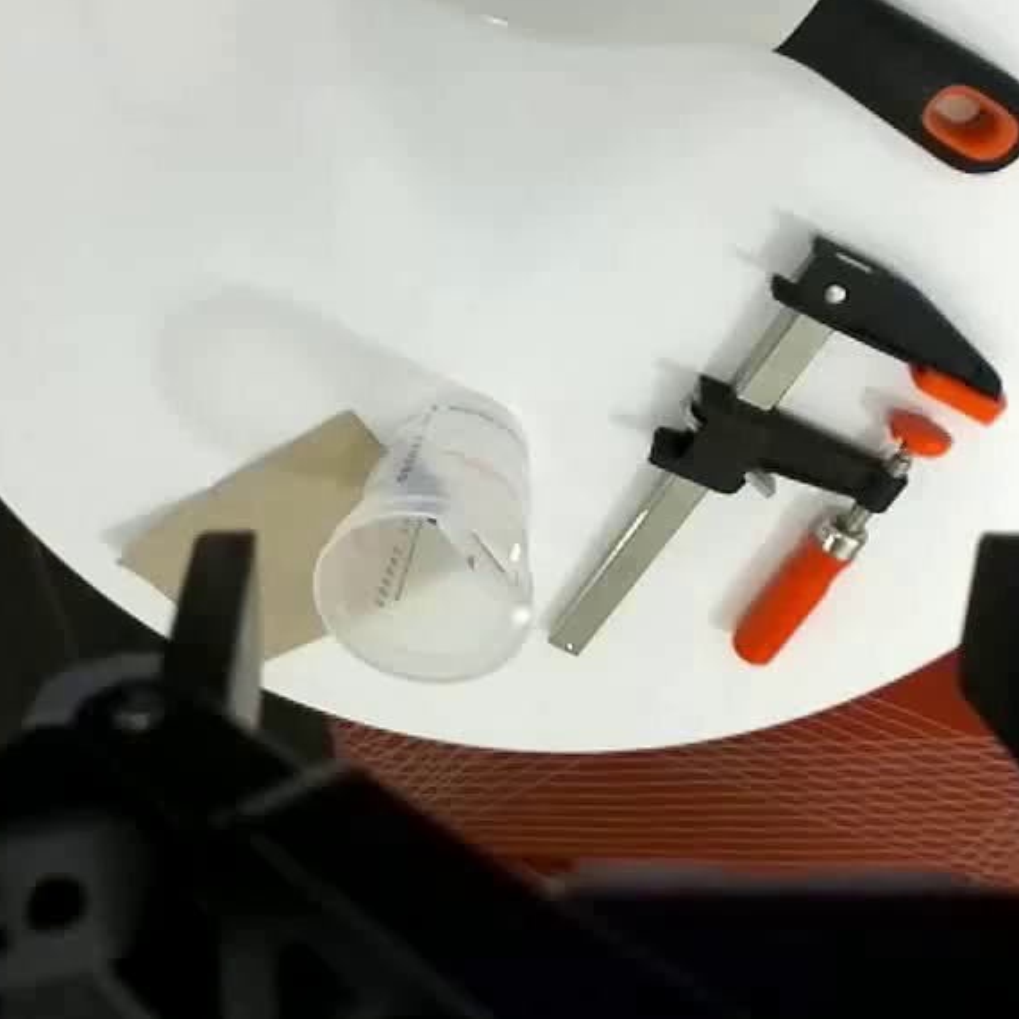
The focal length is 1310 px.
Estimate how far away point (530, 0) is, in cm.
49.2
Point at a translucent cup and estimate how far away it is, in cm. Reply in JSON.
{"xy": [417, 574], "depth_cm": 59.0}
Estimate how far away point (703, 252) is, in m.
0.558
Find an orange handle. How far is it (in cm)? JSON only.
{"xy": [807, 574], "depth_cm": 62.5}
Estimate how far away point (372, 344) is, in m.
0.615
